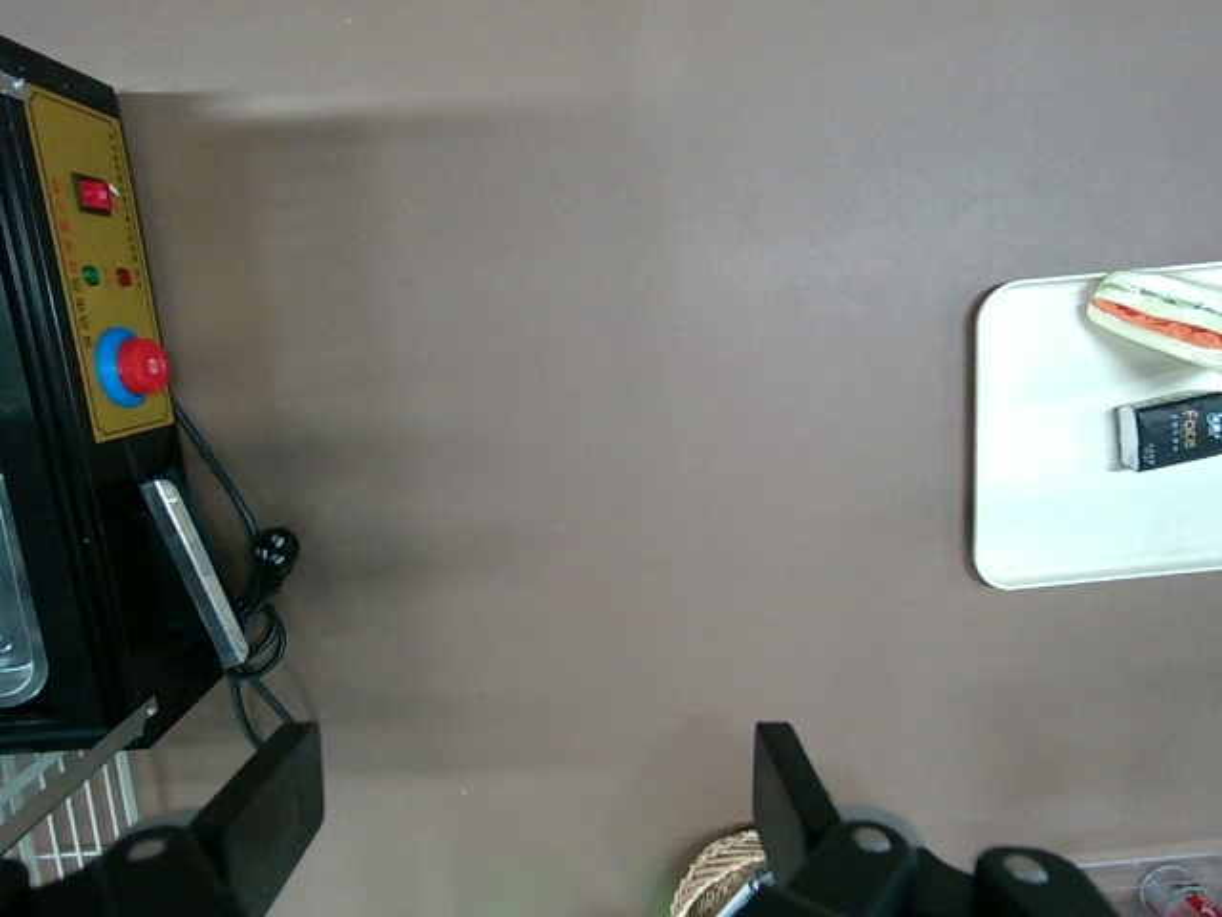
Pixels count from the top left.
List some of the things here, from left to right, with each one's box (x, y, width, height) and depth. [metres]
- white wire rack: [0, 699, 157, 186], 0.635 m
- wicker basket: [670, 829, 101, 88], 0.653 m
- white tray: [974, 275, 248, 313], 0.623 m
- sandwich: [1086, 271, 136, 100], 0.542 m

